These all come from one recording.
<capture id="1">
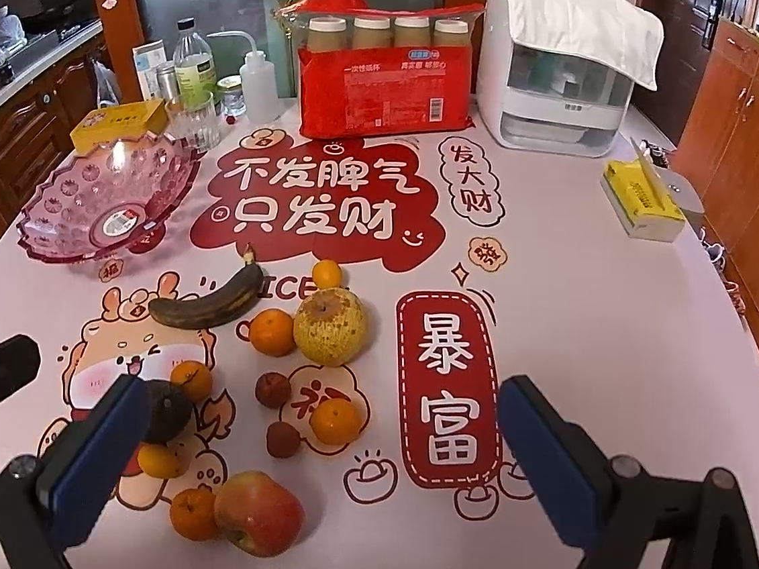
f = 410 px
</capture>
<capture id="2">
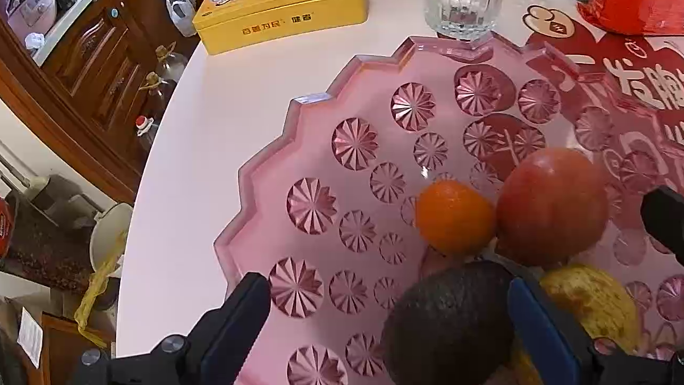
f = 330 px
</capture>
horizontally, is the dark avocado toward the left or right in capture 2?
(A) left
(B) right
B
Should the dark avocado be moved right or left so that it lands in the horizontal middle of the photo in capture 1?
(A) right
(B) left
A
